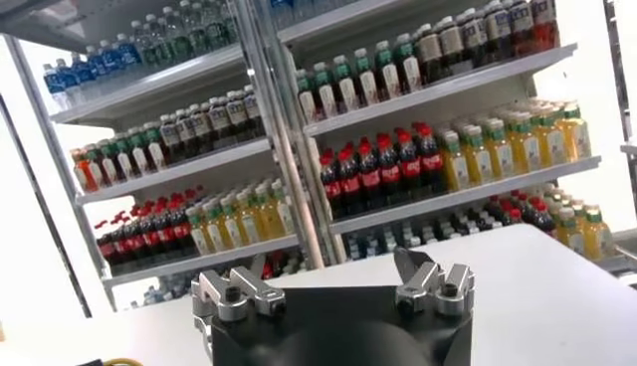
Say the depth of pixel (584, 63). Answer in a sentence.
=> Along the camera's viewing axis, pixel (584, 63) is 126.8 cm out.
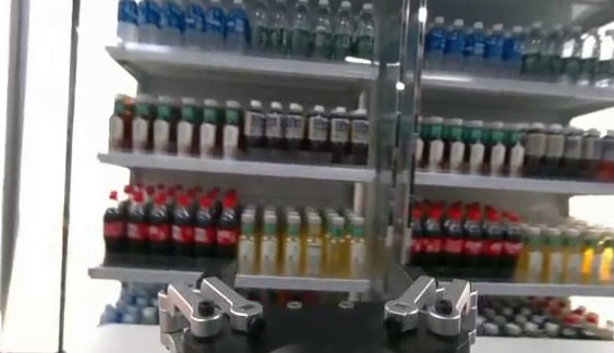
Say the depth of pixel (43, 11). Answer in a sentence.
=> Along the camera's viewing axis, pixel (43, 11) is 164.7 cm out.
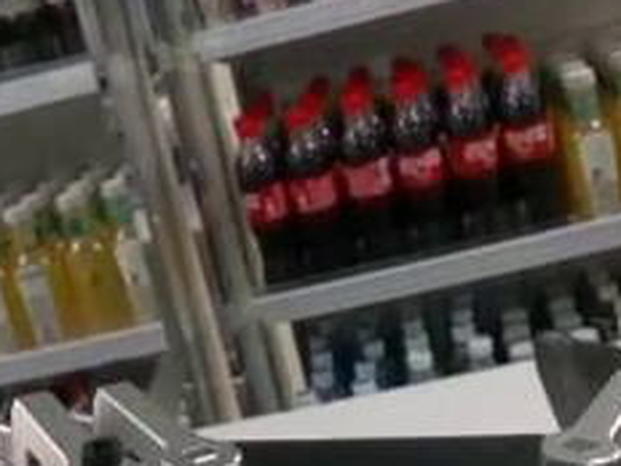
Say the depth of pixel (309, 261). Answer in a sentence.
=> Along the camera's viewing axis, pixel (309, 261) is 120.0 cm out.
